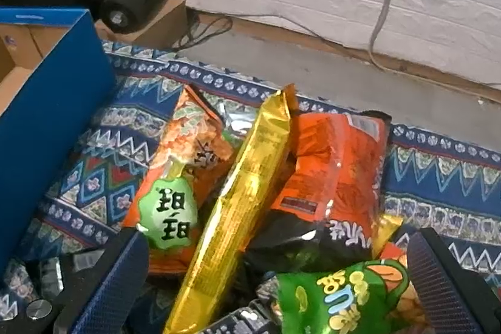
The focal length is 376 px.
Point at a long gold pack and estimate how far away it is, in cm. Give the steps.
Pixel: (233, 209)
Edge pixels: (212, 207), (257, 229)
Size in the image = sqrt((257 - 212)**2 + (229 - 207)**2) = 50 px
Real size ~ 3.6 cm
Depth = focal length * real size / size in the image = 376 * 3.6 / 50 = 27.1 cm
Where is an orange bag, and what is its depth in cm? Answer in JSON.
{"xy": [193, 176], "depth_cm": 29.1}
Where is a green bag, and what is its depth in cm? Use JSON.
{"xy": [344, 315], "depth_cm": 21.5}
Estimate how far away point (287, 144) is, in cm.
28.8
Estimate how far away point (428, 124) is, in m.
0.869
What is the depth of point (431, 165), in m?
0.354
